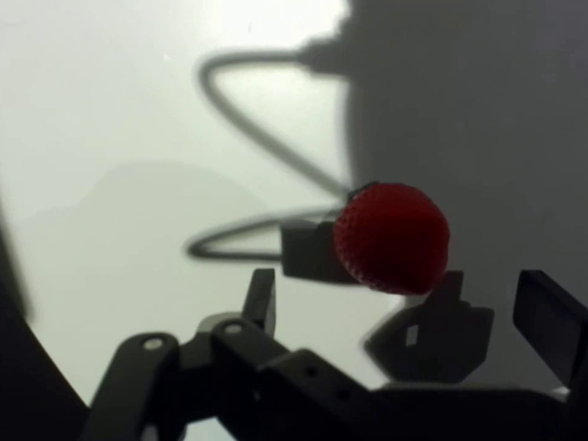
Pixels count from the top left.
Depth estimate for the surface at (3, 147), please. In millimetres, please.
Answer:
roughly 217 mm
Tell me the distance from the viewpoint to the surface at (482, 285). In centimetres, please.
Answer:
roughly 20.6 cm
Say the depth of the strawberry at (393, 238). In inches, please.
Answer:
roughly 6.2 in
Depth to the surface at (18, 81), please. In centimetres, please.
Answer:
roughly 20.4 cm
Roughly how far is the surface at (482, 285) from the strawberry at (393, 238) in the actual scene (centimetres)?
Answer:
roughly 7.7 cm
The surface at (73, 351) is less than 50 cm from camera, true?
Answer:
yes
